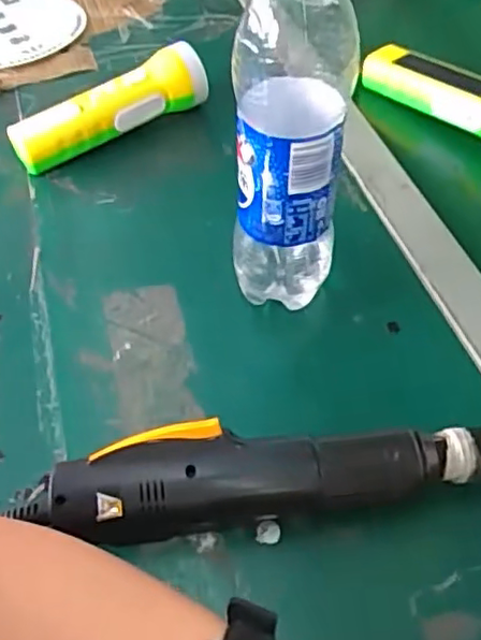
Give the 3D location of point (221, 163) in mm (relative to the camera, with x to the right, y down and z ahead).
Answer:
(-16, -131, 551)

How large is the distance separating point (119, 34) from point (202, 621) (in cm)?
59.1

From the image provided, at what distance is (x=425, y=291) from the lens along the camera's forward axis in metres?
0.46

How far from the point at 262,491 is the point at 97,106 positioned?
0.36m

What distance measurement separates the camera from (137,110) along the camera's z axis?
0.54 m

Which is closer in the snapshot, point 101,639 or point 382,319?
point 101,639

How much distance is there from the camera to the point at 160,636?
0.873 ft

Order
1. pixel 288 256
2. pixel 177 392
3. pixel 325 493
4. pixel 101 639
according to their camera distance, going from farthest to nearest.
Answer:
pixel 288 256, pixel 177 392, pixel 325 493, pixel 101 639

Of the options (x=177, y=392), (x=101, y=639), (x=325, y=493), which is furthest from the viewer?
(x=177, y=392)

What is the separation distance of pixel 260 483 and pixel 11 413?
0.540 feet

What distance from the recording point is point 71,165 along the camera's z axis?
21.51 inches

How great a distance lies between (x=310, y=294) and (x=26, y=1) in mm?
506

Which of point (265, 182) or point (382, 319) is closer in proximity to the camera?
point (265, 182)

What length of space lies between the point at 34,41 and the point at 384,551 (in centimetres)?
57.9

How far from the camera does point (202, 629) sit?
0.885 feet

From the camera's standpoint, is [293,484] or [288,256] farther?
[288,256]

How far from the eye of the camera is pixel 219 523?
34.0cm

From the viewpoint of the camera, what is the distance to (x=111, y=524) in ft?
1.05

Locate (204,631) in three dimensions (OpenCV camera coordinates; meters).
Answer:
(-0.015, 0.127, 0.269)

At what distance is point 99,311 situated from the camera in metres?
0.45

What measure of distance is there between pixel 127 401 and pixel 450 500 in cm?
19.2

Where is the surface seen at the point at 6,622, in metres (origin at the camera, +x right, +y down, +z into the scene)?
(-0.094, 0.121, 0.261)

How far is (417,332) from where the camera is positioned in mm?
436
